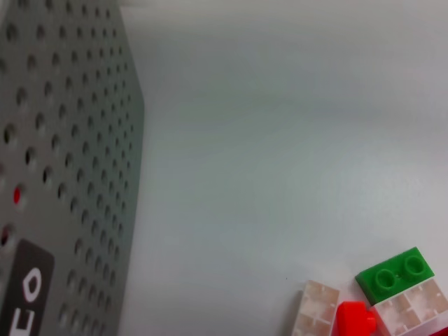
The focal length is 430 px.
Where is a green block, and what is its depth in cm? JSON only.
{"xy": [399, 273], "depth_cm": 19.6}
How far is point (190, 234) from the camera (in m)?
0.216
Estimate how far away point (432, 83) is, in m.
0.255
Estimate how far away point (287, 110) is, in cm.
24.9
